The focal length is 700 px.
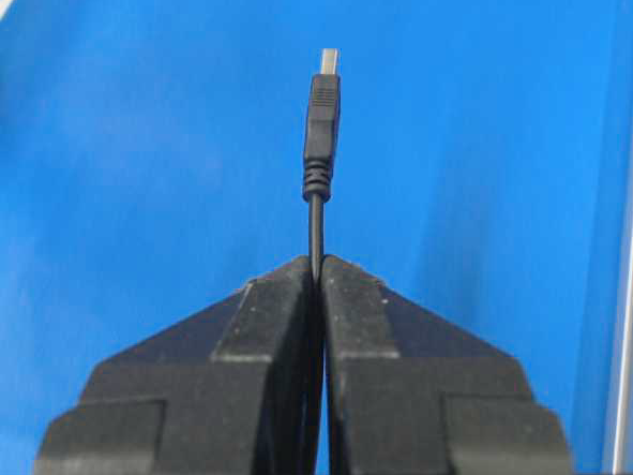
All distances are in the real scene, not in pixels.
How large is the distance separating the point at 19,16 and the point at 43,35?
0.02m

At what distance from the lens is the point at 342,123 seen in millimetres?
266

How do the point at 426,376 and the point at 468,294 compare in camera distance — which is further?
the point at 468,294

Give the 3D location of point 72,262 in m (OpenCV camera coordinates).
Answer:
(-0.085, 0.009, 0.242)

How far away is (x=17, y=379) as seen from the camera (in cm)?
22.2

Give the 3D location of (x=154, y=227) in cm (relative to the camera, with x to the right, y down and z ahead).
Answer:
(-5.7, -0.3, 24.8)

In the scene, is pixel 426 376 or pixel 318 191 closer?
pixel 426 376

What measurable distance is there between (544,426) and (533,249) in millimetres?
176

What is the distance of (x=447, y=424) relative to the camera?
6.9 centimetres

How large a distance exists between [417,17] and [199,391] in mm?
248

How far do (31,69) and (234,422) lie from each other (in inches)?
10.19

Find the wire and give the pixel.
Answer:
(322, 120)

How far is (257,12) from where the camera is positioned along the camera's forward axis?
11.67 inches

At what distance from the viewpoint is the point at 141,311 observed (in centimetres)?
23.3

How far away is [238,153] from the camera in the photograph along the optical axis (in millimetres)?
262

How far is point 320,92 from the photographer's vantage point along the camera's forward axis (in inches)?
6.72

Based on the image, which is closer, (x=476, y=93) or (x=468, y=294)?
(x=468, y=294)

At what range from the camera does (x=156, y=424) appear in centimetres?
6.8
